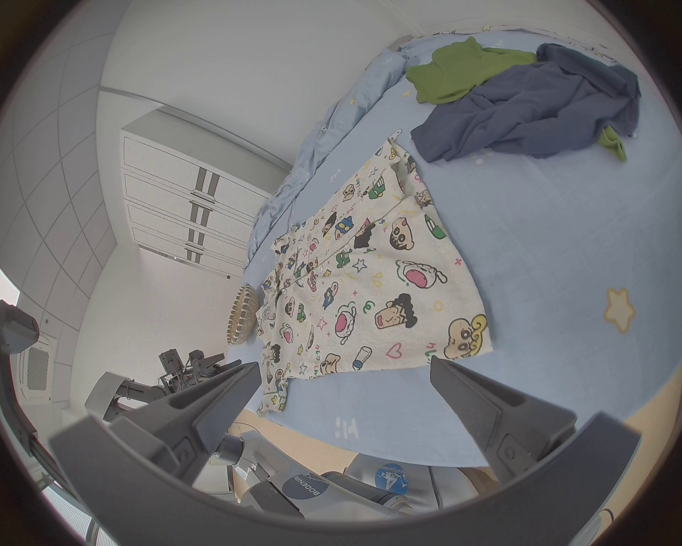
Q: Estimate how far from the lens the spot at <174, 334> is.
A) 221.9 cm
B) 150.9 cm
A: A
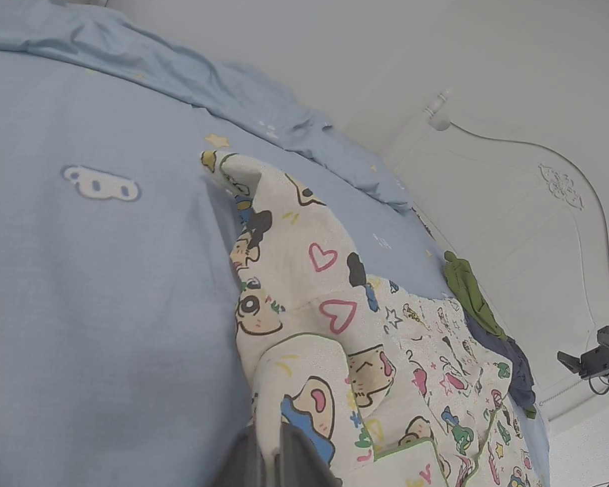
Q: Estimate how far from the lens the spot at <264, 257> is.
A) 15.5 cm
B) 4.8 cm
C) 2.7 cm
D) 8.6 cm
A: A
